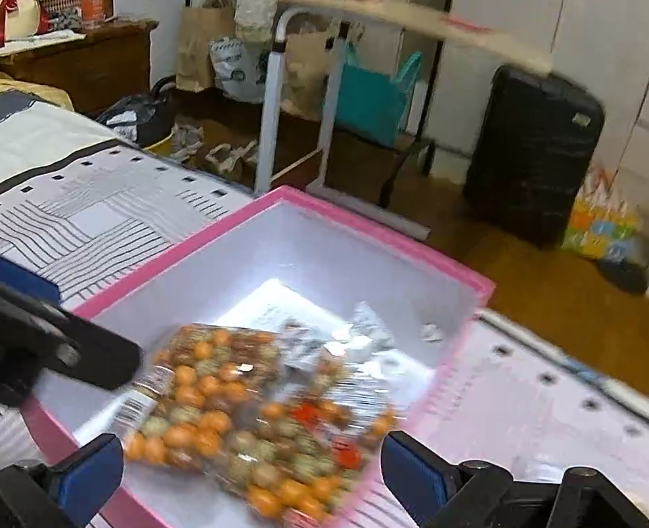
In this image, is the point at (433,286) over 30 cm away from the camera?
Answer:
yes
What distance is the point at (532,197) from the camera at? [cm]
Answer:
143.5 cm
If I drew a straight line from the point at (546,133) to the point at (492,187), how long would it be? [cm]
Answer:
25.9 cm
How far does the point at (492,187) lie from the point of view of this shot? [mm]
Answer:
1478 mm
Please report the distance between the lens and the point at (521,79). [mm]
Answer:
1265 mm
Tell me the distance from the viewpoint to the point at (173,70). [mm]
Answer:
1749 mm
